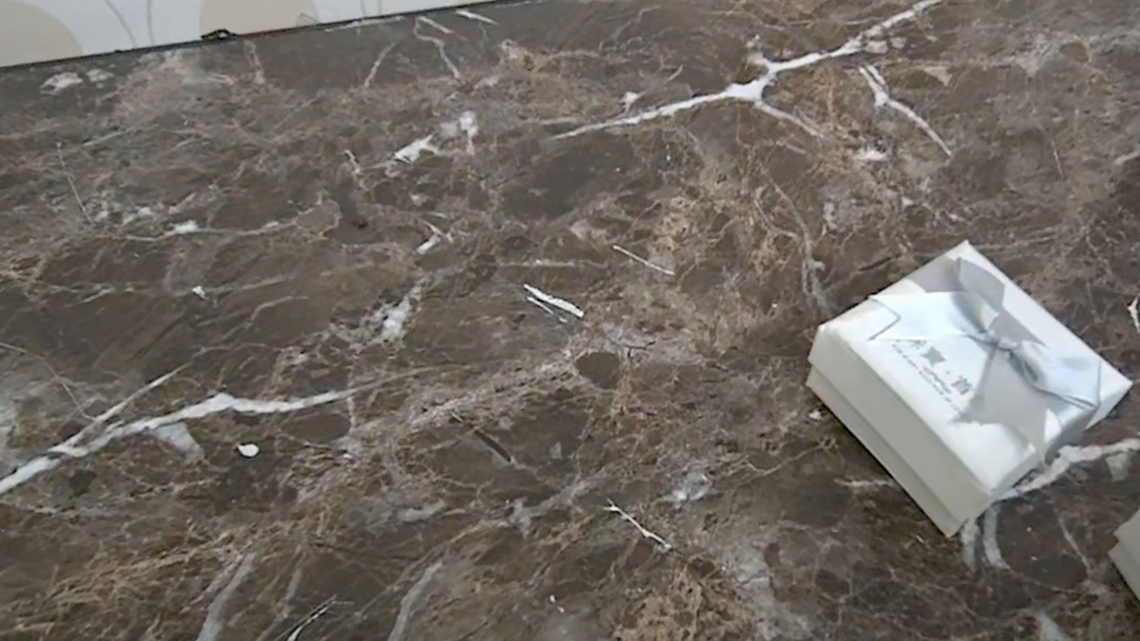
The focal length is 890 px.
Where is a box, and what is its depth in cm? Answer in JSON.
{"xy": [955, 377], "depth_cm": 28.3}
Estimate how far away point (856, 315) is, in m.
0.296
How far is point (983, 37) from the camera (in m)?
0.472
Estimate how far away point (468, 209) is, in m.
0.364
